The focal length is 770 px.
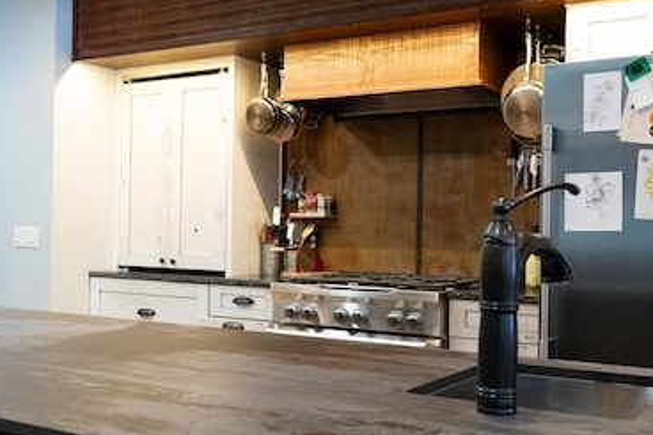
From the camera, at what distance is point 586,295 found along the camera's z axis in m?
2.61

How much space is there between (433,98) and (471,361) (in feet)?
7.28

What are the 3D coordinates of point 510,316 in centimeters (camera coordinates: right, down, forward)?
(28, 15, 117)

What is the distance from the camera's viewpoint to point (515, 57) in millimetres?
3629

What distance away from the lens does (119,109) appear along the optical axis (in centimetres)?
447

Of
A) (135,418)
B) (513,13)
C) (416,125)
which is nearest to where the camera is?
(135,418)

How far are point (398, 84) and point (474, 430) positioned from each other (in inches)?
101

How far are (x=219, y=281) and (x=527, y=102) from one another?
1.71 metres

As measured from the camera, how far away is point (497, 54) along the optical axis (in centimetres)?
346

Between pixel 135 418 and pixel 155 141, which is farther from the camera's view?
pixel 155 141

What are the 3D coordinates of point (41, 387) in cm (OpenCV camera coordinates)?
(-48, 29, 133)

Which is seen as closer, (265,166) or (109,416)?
(109,416)

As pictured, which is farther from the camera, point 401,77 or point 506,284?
point 401,77

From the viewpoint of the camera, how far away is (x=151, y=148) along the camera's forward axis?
4.32m

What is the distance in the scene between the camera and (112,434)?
1026 millimetres

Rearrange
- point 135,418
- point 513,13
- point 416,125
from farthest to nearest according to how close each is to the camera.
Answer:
point 416,125, point 513,13, point 135,418

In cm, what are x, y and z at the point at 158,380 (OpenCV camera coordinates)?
(-30, 29, 139)

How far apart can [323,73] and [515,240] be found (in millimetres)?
2627

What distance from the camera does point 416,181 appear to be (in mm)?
3954

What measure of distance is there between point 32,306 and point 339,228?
1.68 m

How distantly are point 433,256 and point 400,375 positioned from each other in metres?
2.42

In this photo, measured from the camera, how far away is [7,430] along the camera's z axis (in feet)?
3.63

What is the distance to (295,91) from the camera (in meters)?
3.79
